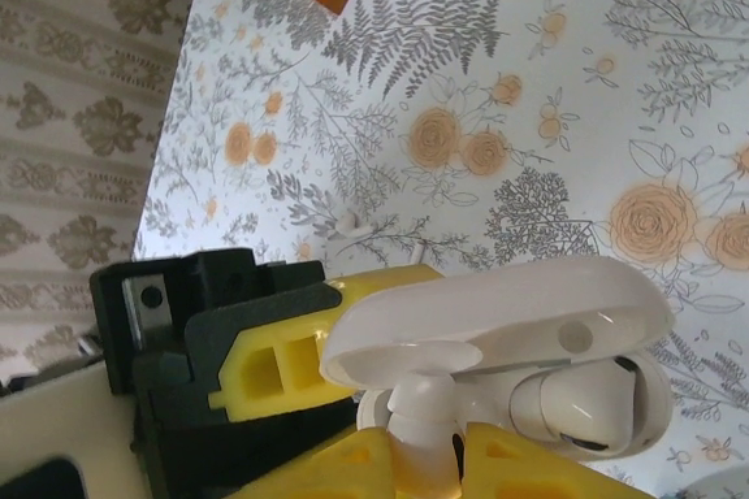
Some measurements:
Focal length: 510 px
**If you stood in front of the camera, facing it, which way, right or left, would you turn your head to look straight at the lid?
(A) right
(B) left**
B

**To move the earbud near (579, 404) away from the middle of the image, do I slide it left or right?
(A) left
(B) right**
B

